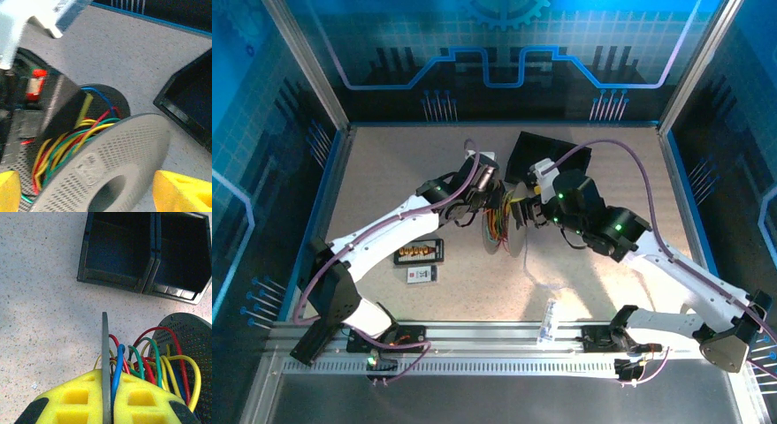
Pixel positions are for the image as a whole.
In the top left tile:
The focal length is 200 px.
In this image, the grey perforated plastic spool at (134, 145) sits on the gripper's right.
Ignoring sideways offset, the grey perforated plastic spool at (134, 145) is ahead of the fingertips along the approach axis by 8.2 cm.
